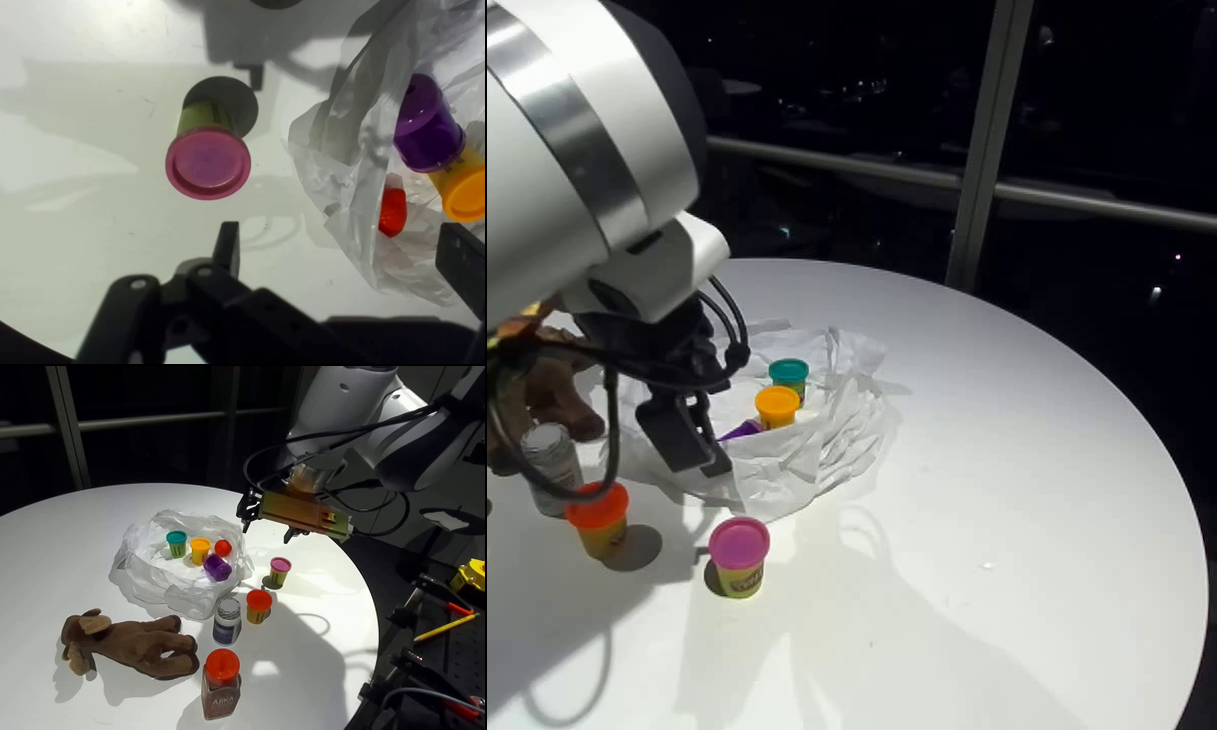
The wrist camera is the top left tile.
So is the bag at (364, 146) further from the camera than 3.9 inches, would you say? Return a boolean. True
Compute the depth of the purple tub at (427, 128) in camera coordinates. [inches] 9.4 inches.
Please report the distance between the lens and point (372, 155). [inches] 8.1 inches.
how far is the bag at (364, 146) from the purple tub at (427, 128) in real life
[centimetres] 6.5 centimetres.
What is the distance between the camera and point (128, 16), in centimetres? 21.7 centimetres.
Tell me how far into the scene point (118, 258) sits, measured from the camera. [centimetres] 34.4 centimetres.
